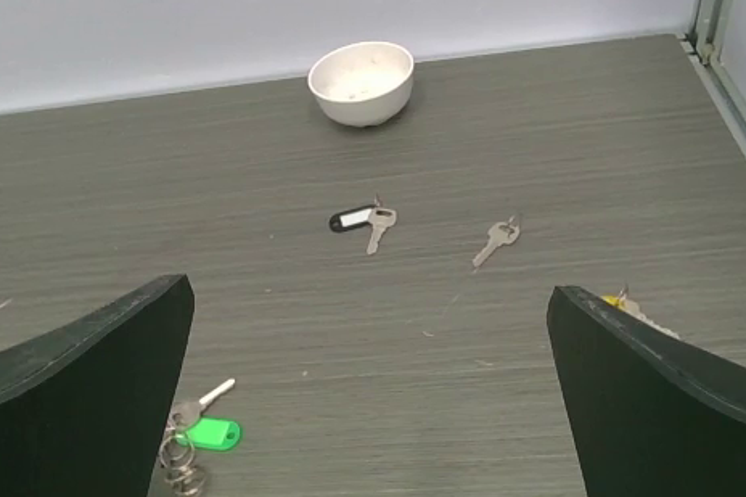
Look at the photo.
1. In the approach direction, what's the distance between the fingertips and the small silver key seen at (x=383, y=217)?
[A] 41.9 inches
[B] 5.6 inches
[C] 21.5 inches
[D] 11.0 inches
D
